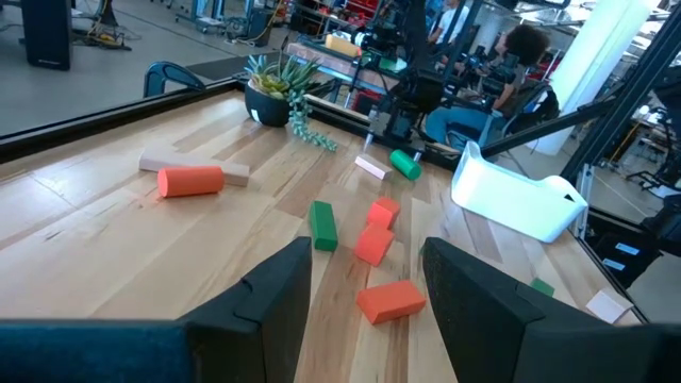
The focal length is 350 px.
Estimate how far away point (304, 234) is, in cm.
38.1
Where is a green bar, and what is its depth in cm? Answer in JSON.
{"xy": [325, 237], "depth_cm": 36.4}
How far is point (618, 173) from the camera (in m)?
5.082
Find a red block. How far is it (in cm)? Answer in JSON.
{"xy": [391, 301], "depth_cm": 31.0}
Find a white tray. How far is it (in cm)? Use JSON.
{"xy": [524, 202], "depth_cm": 54.7}
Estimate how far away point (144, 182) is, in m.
0.368
